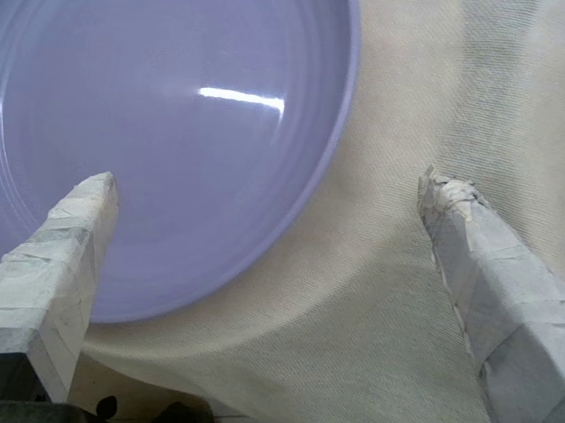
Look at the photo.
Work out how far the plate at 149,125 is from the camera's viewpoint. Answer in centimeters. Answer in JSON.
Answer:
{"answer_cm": 19.5}
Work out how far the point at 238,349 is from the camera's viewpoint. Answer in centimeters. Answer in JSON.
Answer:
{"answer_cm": 17.4}
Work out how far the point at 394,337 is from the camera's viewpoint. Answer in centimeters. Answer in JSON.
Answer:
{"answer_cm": 16.7}
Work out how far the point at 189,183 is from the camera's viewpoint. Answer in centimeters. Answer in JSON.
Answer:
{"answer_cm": 18.6}
